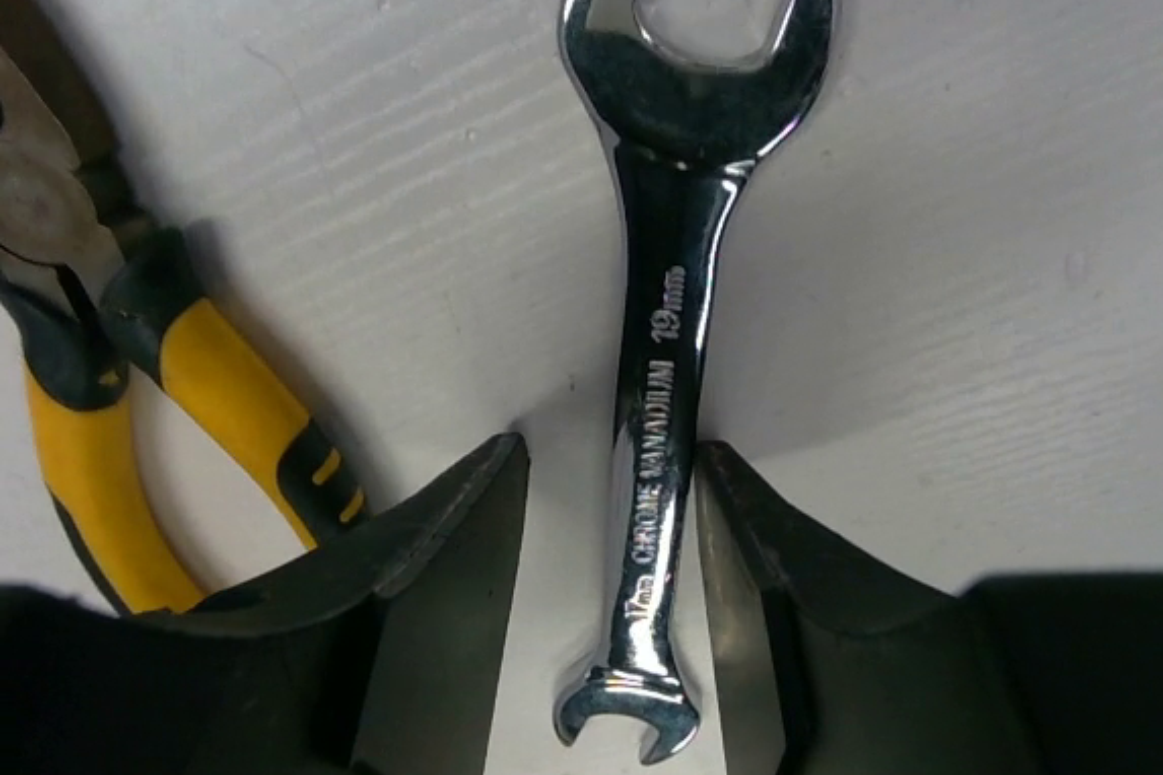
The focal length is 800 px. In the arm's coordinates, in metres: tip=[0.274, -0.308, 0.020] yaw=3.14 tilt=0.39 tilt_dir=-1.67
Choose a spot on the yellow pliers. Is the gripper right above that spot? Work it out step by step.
Yellow pliers: pixel (102, 291)
Where the gripper would land: (612, 454)
Offset right in the image ≈ -0.078 m
Offset up in the image ≈ 0.039 m
Image right, in the arm's axes = (cos(yaw), sin(yaw)) = (cos(3.14), sin(3.14)) = (-1.000, 0.002)
Image up, in the arm's axes = (-sin(yaw), cos(yaw)) = (-0.002, -1.000)
Move = offset right × image right + offset up × image up = -0.078 × (-1.000, 0.002) + 0.039 × (-0.002, -1.000) = (0.078, -0.039) m
New position = tip + move = (0.274, -0.308) + (0.078, -0.039) = (0.352, -0.347) m
Distance to move = √(0.078² + (-0.039)²) = 0.087 m
Lined up (within 0.02 m)? 0.087 ≥ 0.02, so no
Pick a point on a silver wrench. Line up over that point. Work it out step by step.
Silver wrench: pixel (687, 126)
Where the gripper would land: (612, 454)
Offset right in the image ≈ 0.012 m
Offset up in the image ≈ 0.062 m
Image right, in the arm's axes = (cos(yaw), sin(yaw)) = (cos(3.14), sin(3.14)) = (-1.000, 0.002)
Image up, in the arm's axes = (-sin(yaw), cos(yaw)) = (-0.002, -1.000)
Move = offset right × image right + offset up × image up = 0.012 × (-1.000, 0.002) + 0.062 × (-0.002, -1.000) = (-0.012, -0.062) m
New position = tip + move = (0.274, -0.308) + (-0.012, -0.062) = (0.262, -0.370) m
Distance to move = √((-0.012)² + (-0.062)²) = 0.063 m
Already lined up (within 0.02 m)? 0.063 ≥ 0.02, so no
